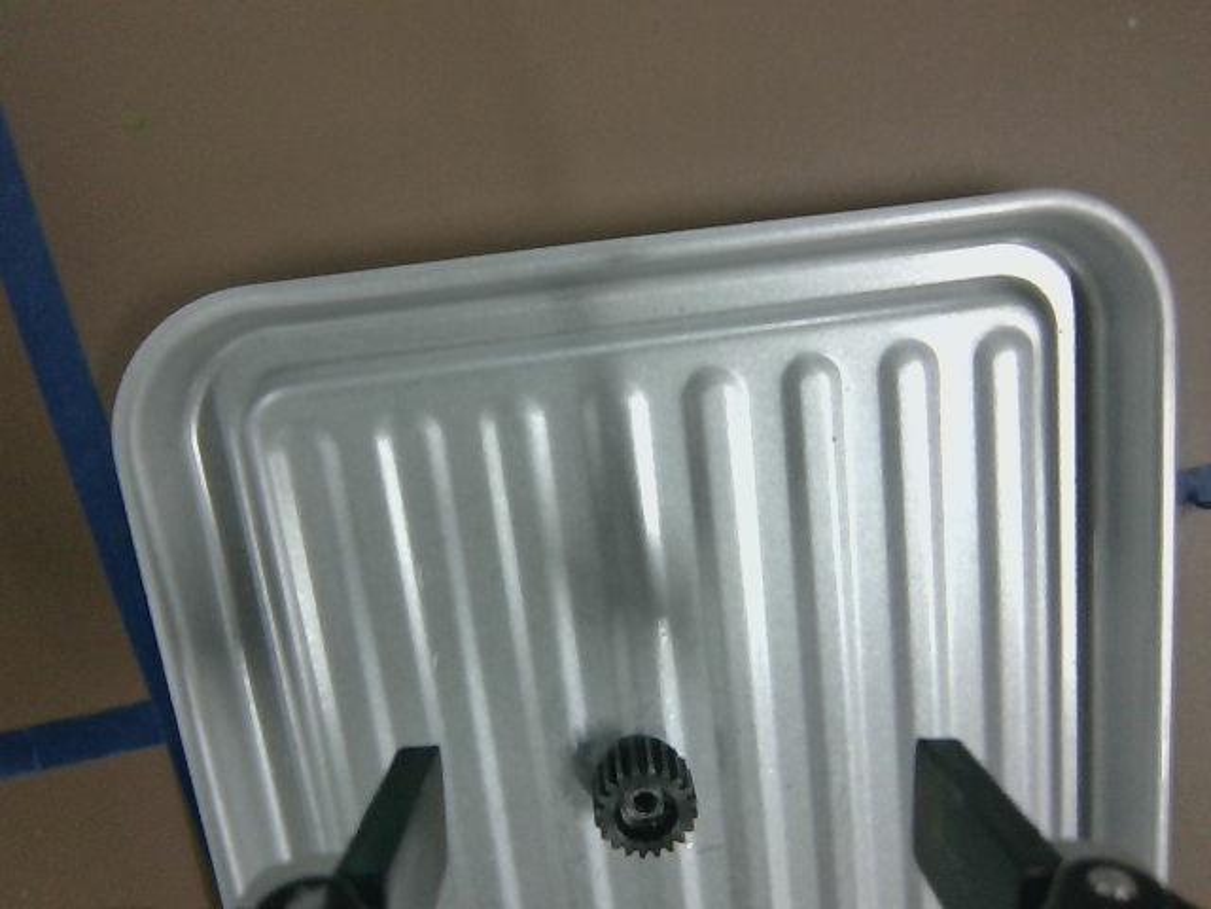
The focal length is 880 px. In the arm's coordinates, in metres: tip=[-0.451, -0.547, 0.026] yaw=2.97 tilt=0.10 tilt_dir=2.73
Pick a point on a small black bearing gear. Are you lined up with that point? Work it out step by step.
Small black bearing gear: pixel (646, 803)
Where the gripper would land: (650, 703)
Gap right in the image ≈ -0.002 m
Gap up in the image ≈ -0.020 m
Image right, in the arm's axes = (cos(yaw), sin(yaw)) = (cos(2.97), sin(2.97)) = (-0.985, 0.171)
Image up, in the arm's axes = (-sin(yaw), cos(yaw)) = (-0.171, -0.985)
Move = gap right × image right + gap up × image up = -0.002 × (-0.985, 0.171) + (-0.020) × (-0.171, -0.985) = (0.005, 0.019) m
New position = tip + move = (-0.451, -0.547) + (0.005, 0.019) = (-0.446, -0.528) m
Distance to move = √(0.005² + 0.019²) = 0.01965 m
Lined up (within 0.02 m)? 0.01965 < 0.02, so yes
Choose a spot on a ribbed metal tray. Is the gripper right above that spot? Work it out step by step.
Ribbed metal tray: pixel (780, 497)
Where the gripper would land: (650, 703)
Gap right in the image ≈ 0.028 m
Gap up in the image ≈ 0.044 m
Image right, in the arm's axes = (cos(yaw), sin(yaw)) = (cos(2.97), sin(2.97)) = (-0.985, 0.171)
Image up, in the arm's axes = (-sin(yaw), cos(yaw)) = (-0.171, -0.985)
Move = gap right × image right + gap up × image up = 0.028 × (-0.985, 0.171) + 0.044 × (-0.171, -0.985) = (-0.035, -0.039) m
New position = tip + move = (-0.451, -0.547) + (-0.035, -0.039) = (-0.486, -0.586) m
Distance to move = √((-0.035)² + (-0.039)²) = 0.052 m
Lined up (within 0.02 m)? 0.052 ≥ 0.02, so no
